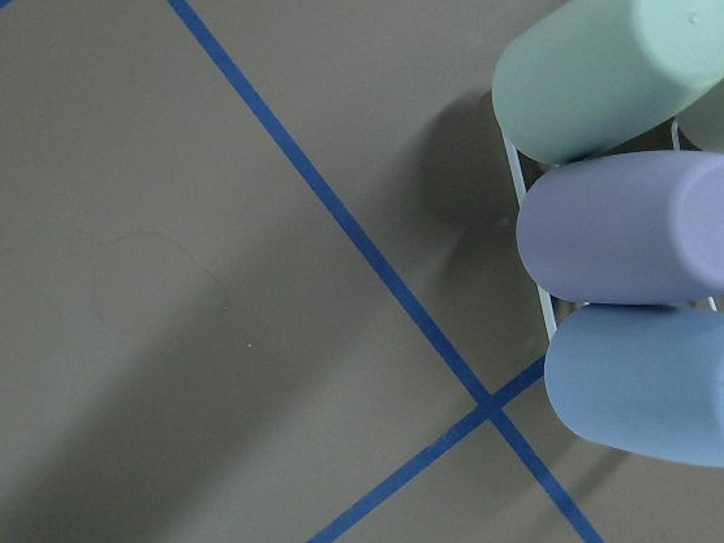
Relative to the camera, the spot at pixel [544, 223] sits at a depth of 31.0 cm.
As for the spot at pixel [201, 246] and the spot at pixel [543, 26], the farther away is the spot at pixel [201, 246].
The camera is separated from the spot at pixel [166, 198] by 38.2 cm.
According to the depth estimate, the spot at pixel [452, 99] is 39.6 cm from the camera.
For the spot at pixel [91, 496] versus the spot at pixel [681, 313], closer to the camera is the spot at pixel [681, 313].
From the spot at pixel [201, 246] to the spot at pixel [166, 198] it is 3.8 cm.
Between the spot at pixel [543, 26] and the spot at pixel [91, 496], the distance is 37.4 cm.
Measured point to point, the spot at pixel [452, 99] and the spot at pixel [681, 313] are 19.8 cm apart.
